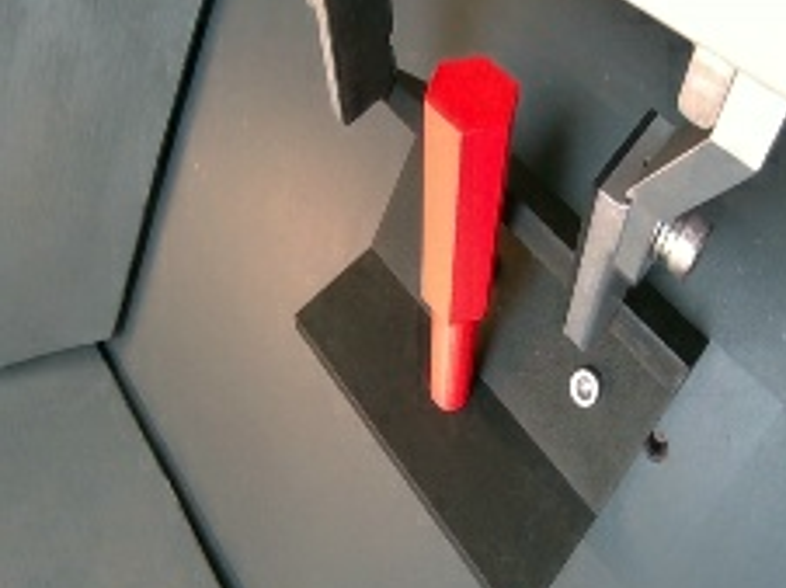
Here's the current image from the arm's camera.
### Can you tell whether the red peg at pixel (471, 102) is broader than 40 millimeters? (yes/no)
No.

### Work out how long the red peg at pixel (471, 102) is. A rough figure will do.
9 centimeters.

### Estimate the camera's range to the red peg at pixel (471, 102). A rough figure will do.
12 centimeters.

